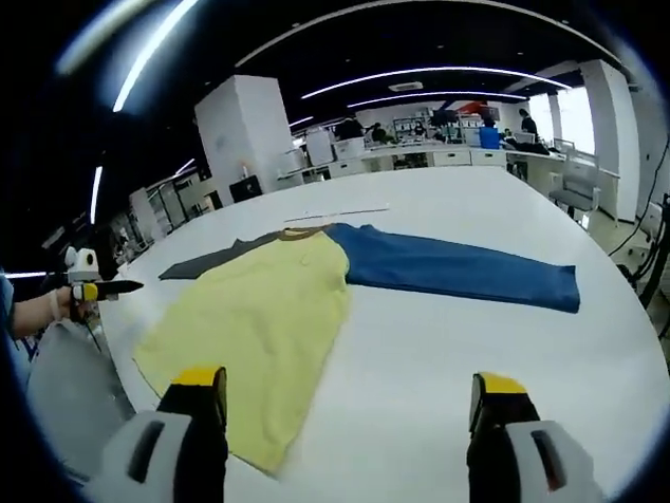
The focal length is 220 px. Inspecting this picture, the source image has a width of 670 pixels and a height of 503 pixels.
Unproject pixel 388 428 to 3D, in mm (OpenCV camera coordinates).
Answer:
(35, 118, 111)

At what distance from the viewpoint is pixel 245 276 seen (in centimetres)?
36.1

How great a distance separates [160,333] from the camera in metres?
0.27

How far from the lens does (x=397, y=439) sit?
10.2 centimetres

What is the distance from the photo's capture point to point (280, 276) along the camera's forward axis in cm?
32.9

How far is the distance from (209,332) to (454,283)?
310 millimetres

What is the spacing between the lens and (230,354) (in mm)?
206

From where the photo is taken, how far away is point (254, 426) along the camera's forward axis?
5.01 inches

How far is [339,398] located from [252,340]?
0.12 m

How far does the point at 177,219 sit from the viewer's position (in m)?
4.99

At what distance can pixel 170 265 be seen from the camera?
1.994ft

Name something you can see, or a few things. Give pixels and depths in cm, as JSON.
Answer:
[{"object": "white table", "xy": [492, 336], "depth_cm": 14.8}]

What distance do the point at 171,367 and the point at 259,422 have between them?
165mm

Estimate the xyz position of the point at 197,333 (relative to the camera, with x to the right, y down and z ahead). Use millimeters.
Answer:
(-193, 109, 252)

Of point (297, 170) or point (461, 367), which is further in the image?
point (297, 170)

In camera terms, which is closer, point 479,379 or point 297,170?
point 479,379

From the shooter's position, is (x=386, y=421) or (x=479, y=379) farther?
(x=386, y=421)

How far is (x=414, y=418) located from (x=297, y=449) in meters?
0.09
